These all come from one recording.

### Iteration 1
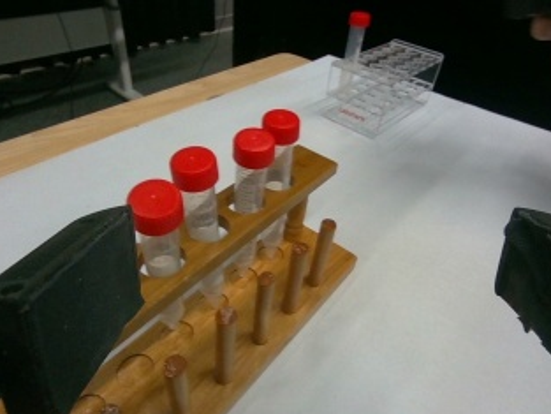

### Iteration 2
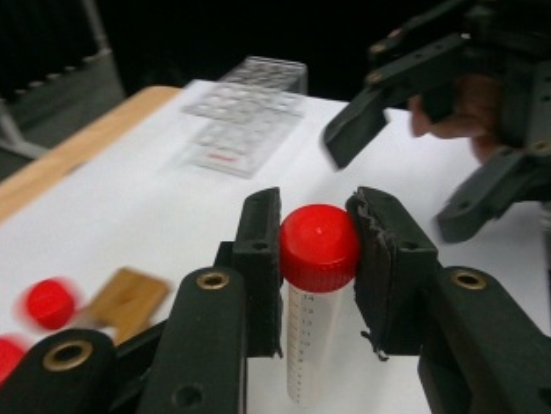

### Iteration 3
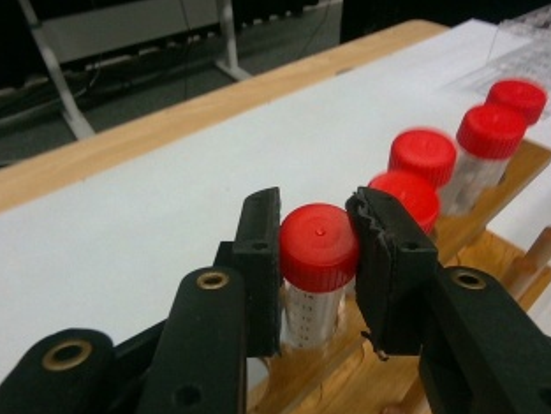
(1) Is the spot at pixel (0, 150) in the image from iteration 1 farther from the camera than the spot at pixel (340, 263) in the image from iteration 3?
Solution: Yes.
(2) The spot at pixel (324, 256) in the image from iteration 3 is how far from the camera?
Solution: 8.6 centimetres.
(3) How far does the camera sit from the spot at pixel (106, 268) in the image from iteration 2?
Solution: 34.4 centimetres.
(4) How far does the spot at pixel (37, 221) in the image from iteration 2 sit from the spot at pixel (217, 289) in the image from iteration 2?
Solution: 40.2 centimetres.
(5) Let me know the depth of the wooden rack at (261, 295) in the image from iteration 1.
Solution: 19.9 centimetres.
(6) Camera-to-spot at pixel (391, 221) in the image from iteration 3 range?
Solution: 7.9 centimetres.
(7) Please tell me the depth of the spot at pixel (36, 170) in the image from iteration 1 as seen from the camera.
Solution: 36.5 centimetres.
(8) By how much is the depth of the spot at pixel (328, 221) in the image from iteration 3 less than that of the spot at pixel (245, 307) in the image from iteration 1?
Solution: 15.8 centimetres.
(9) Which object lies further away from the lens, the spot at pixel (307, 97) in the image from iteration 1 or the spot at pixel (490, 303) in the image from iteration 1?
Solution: The spot at pixel (307, 97) in the image from iteration 1.
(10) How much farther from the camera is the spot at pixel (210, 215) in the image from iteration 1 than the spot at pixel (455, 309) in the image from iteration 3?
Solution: 12.4 centimetres.
